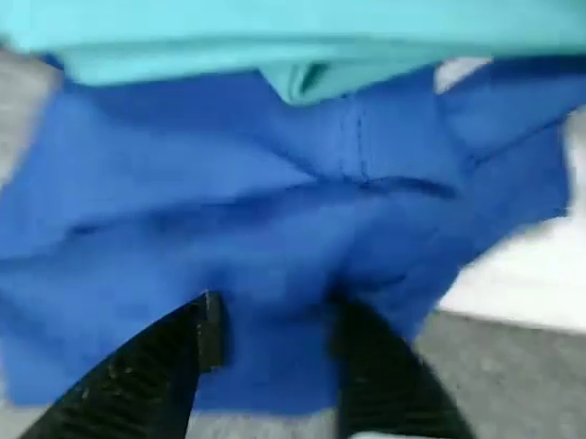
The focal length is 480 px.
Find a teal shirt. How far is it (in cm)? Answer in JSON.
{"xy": [263, 22], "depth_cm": 10.4}
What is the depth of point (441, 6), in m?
0.106
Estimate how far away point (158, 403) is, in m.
0.090
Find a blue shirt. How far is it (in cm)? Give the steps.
Location: (231, 224)
Opposite edges: (279, 97), (292, 413)
Size in pixels = √((292 − 279)² + (413 − 97)²) = 316 px
Real size ≈ 8.5 cm
Depth = focal length × real size ÷ size in pixels = 480 × 8.5 ÷ 316 = 12.9 cm
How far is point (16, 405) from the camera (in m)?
0.140
